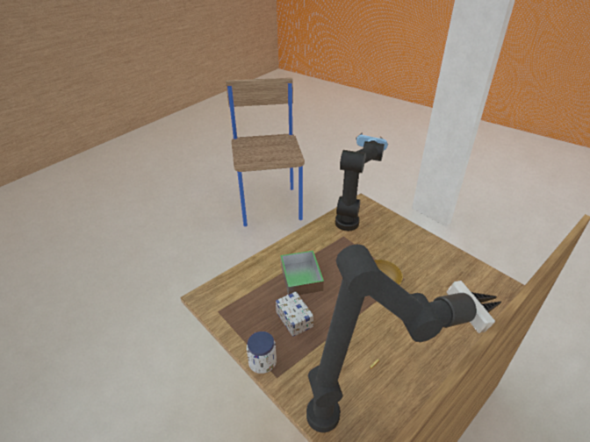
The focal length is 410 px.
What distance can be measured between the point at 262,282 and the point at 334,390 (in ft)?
2.012

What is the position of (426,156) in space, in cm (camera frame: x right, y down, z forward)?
(86.8, -42.6, 264.2)

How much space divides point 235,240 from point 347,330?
1.892 m

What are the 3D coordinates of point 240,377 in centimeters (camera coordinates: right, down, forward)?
(-25.3, 73.0, 192.4)

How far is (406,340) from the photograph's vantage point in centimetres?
131.3

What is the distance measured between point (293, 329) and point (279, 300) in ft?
0.377

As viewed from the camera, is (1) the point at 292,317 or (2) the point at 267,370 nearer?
(2) the point at 267,370

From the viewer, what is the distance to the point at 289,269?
1574 mm

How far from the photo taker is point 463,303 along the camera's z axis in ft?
2.900

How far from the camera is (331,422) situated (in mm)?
1082

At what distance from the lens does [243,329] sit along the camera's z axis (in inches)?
53.78

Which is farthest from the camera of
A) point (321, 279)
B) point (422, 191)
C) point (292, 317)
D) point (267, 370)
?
point (422, 191)

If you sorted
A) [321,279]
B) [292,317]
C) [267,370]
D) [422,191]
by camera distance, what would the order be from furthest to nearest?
1. [422,191]
2. [321,279]
3. [292,317]
4. [267,370]

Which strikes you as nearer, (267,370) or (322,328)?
(267,370)

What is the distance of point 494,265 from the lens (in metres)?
2.464

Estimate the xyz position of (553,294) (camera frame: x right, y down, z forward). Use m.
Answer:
(1.504, 0.428, 2.270)

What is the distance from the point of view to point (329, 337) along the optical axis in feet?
2.948

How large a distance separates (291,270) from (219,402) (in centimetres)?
73.9

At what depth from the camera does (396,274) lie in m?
1.518

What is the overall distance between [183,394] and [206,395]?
102 mm

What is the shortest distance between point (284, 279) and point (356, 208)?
1.417 ft

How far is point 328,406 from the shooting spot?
1022 millimetres
